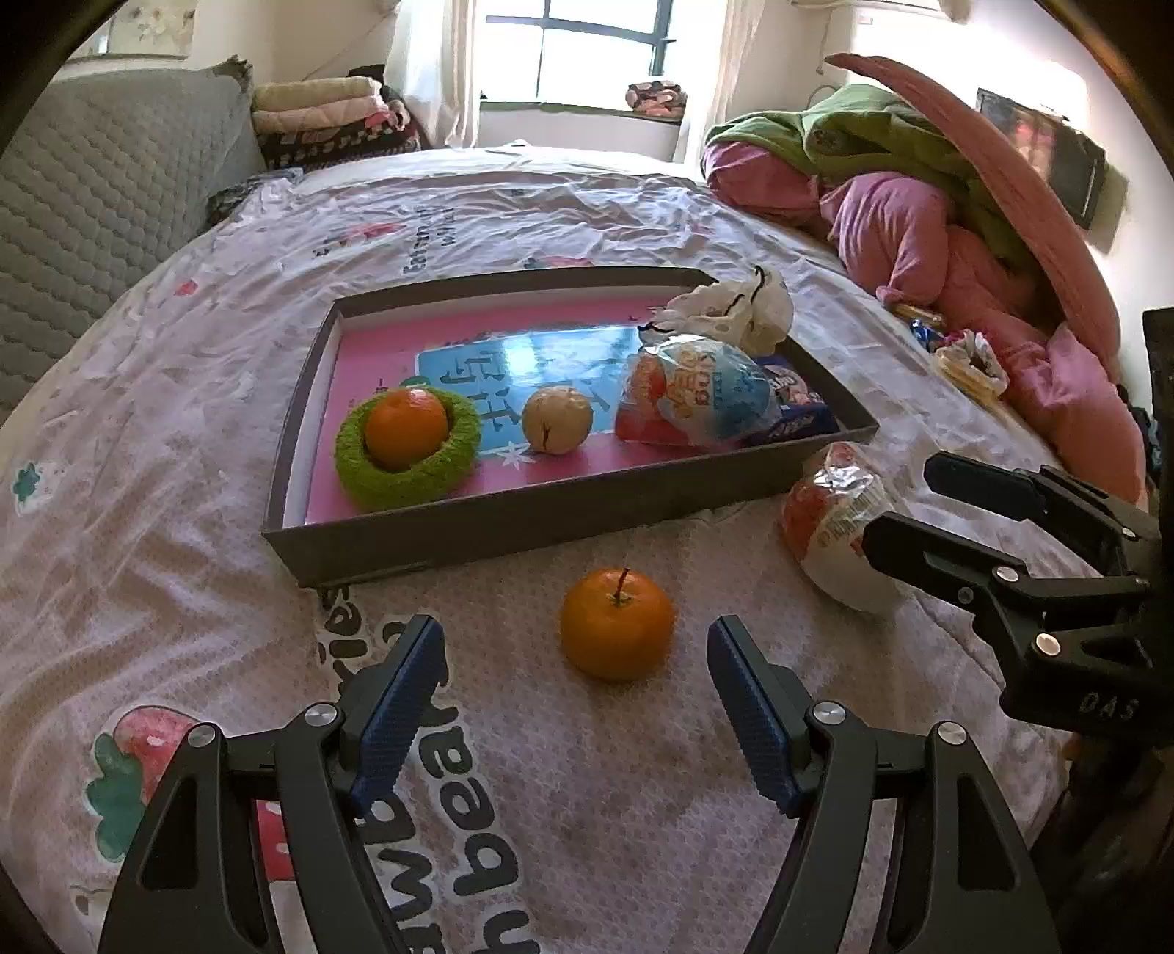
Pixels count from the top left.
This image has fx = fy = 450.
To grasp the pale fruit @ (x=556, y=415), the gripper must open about 3.2 centimeters.
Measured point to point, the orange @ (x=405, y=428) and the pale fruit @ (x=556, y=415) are 6.7 centimeters apart.
